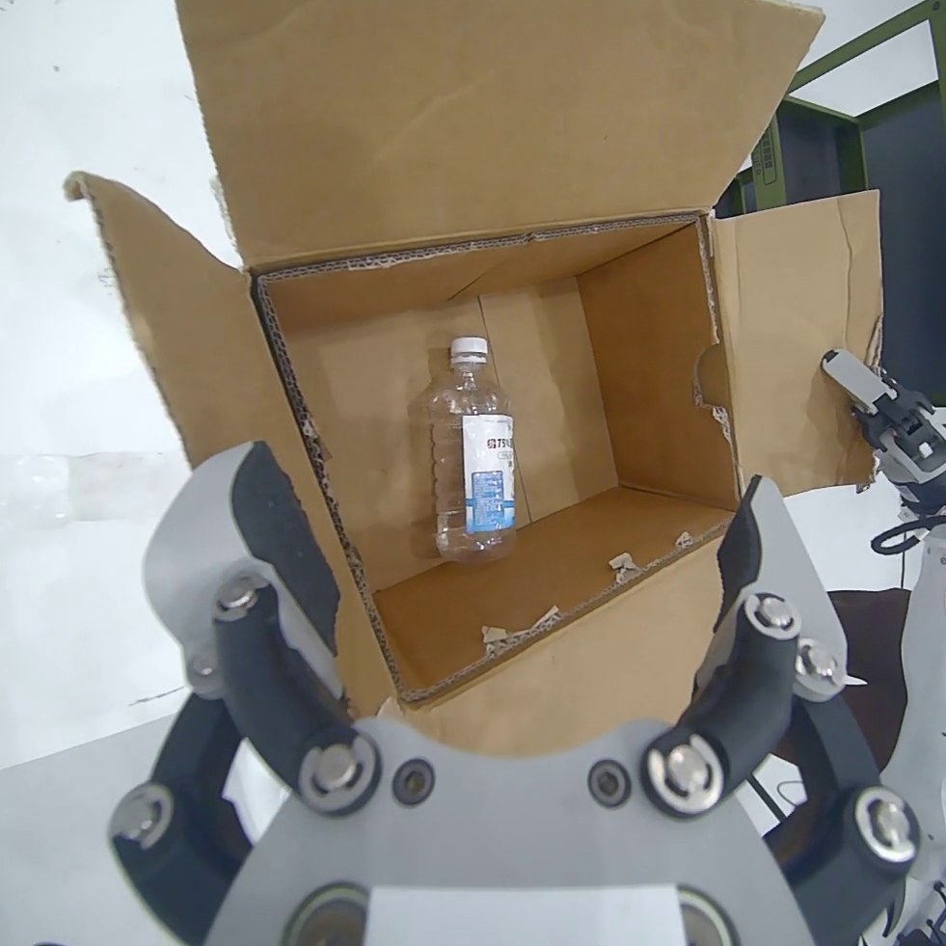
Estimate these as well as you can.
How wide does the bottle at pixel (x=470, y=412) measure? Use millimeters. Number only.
70
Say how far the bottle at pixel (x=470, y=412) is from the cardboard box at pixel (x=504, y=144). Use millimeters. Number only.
203
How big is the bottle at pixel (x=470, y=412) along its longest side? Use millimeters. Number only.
187
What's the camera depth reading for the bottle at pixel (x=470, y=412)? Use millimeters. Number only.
375
